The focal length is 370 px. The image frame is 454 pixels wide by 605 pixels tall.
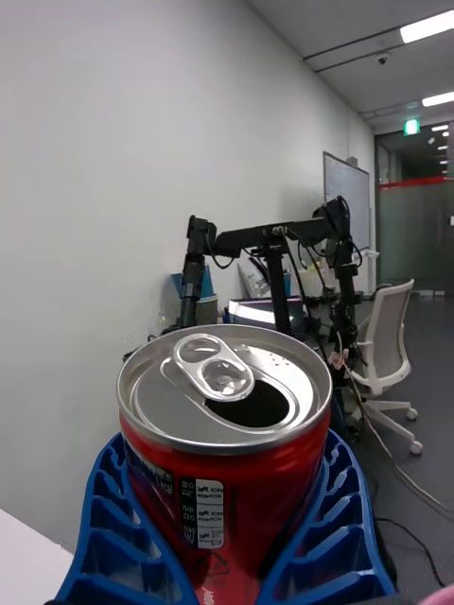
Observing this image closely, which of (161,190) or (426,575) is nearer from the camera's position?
(426,575)

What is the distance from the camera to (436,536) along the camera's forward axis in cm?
151.1

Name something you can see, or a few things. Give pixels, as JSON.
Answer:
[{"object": "can", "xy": [225, 444]}]

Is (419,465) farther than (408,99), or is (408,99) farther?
(408,99)

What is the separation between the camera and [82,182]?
142.7cm

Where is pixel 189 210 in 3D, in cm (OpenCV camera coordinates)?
(-18.4, -51.3, 200.6)

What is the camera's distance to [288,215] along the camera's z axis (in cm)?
315.2

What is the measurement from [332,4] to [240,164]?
163.8 cm

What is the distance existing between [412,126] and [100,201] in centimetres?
618.8

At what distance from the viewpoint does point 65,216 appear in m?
1.363

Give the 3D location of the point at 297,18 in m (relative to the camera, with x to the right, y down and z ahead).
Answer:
(0.592, -2.307, 2.941)

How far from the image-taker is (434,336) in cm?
405.0

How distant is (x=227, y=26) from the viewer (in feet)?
7.625

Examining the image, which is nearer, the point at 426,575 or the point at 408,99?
the point at 426,575

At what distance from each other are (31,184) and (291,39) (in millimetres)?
3029

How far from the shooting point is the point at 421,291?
246.13 inches

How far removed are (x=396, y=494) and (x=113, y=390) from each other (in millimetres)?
1418

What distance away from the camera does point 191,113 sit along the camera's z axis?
79.02 inches
